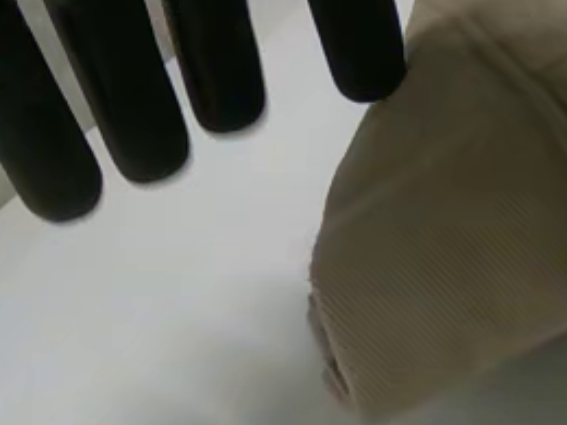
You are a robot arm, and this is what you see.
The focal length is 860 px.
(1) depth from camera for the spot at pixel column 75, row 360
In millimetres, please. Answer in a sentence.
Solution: That's 294 mm.
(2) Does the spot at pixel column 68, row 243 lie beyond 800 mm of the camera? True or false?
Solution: false
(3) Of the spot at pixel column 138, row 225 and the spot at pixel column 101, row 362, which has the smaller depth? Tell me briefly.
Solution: The spot at pixel column 101, row 362, it seems.
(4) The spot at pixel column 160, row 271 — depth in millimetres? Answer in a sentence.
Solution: It's 313 mm away.
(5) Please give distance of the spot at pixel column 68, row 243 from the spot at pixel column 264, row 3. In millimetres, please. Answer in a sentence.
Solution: It's about 251 mm.
